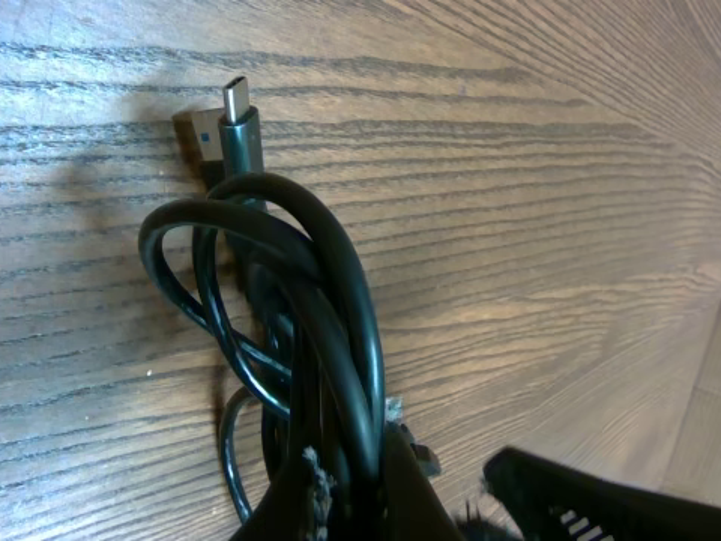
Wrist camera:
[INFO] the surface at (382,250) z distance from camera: 198 millimeters
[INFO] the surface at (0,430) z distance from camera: 120 millimeters
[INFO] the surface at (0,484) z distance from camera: 123 millimeters
